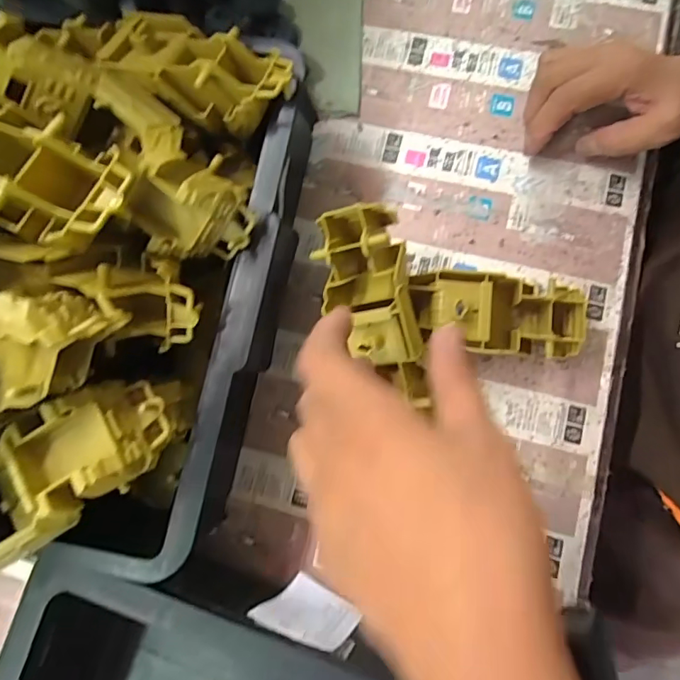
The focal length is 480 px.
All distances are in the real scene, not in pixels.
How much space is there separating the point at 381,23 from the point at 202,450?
0.38m

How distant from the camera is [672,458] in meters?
0.36

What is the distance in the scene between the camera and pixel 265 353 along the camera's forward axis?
1.116 ft

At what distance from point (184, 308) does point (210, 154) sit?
0.12 meters

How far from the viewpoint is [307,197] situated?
41.1 centimetres

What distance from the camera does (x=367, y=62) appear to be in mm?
401

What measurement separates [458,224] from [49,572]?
0.35m

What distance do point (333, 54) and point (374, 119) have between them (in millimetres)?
72

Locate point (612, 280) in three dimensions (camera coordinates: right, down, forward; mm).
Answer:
(217, -48, 351)

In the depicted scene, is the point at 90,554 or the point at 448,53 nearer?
the point at 90,554

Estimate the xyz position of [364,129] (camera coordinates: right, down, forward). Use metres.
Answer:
(0.022, -0.186, 0.401)

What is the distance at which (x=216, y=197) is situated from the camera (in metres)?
0.27

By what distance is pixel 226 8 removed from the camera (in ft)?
1.28

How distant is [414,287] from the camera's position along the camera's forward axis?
341mm

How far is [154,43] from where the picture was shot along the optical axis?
302 millimetres

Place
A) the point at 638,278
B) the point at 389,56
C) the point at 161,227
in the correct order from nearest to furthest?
the point at 161,227 → the point at 638,278 → the point at 389,56

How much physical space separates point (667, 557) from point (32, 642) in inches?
18.74

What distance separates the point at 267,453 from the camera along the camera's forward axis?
405mm

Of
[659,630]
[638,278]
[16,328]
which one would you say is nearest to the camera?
[16,328]

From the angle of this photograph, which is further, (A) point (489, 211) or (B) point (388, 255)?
(A) point (489, 211)

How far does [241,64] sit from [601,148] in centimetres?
26.7

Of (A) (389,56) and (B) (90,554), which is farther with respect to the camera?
(A) (389,56)

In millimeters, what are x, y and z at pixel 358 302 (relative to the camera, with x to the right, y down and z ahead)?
(15, -30, 347)
